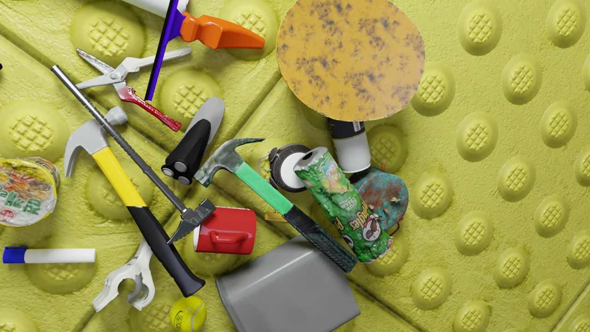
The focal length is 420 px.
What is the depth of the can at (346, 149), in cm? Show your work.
Opposite edges: (344, 121), (355, 172)
Actual size parallel to the image plane ≈ 10.0 cm
Size in pixels = √((355 − 344)² + (172 − 121)²) = 52 px
Depth = focal length × actual size ÷ size in pixels = 420 × 10.0 ÷ 52 = 80.8 cm
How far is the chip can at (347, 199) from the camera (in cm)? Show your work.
Opposite edges: (306, 152), (382, 256)
Actual size parallel to the image plane ≈ 23.0 cm
Size in pixels = √((382 − 306)² + (256 − 152)²) = 129 px
Depth = focal length × actual size ÷ size in pixels = 420 × 23.0 ÷ 129 = 74.9 cm
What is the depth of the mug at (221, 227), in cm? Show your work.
Opposite edges: (193, 231), (256, 231)
Actual size parallel to the image plane ≈ 10.9 cm
Size in pixels = 256 − 193 = 63 px
Depth = focal length × actual size ÷ size in pixels = 420 × 10.9 ÷ 63 = 72.7 cm
